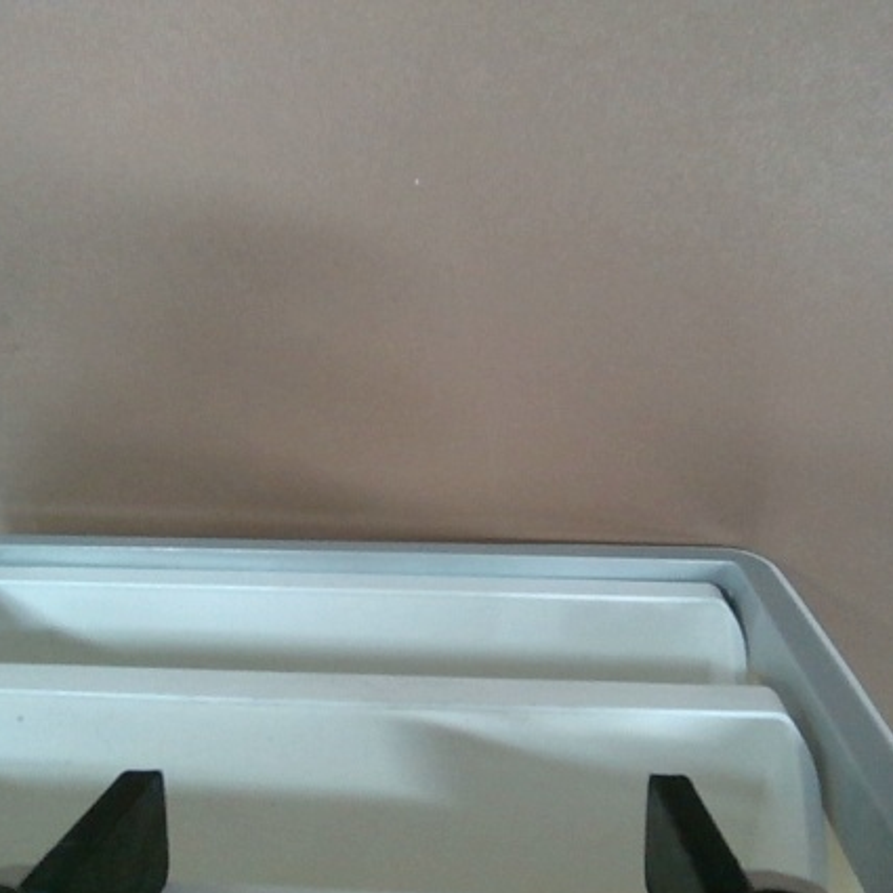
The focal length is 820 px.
the drawer seen at x=284, y=767 left-right relation to gripper ... Left
remaining stroke from fingertips to the drawer seen at x=284, y=767 ... 4 cm
